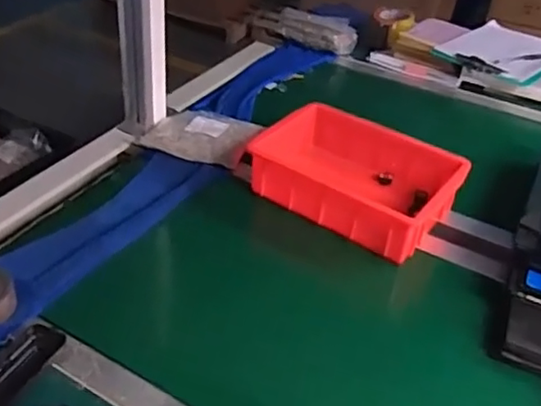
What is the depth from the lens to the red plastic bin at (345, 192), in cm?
99.5
